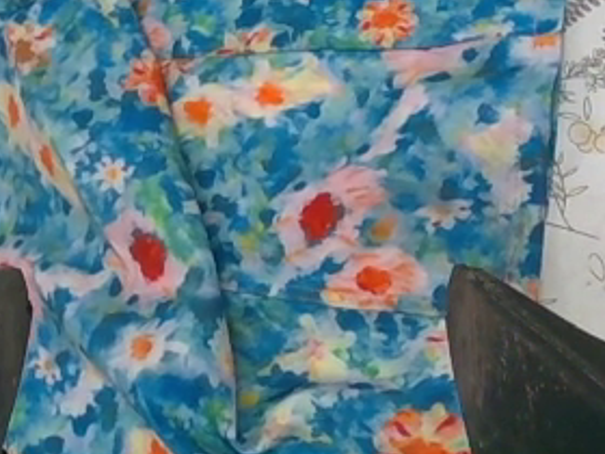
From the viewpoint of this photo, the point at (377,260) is 36 centimetres away.
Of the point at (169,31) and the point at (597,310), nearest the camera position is the point at (597,310).
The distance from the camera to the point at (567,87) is 35 centimetres.
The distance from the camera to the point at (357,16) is 39 centimetres.
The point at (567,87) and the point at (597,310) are 9 centimetres apart.
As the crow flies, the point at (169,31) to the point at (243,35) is 4 centimetres.
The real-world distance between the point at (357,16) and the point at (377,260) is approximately 11 centimetres.
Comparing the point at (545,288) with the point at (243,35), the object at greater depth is the point at (243,35).
